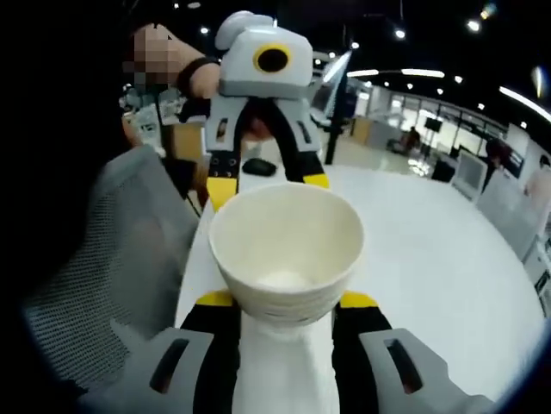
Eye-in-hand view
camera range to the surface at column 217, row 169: 12.1 centimeters
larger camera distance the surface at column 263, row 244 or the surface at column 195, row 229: the surface at column 195, row 229
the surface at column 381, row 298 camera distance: 21.3 centimeters
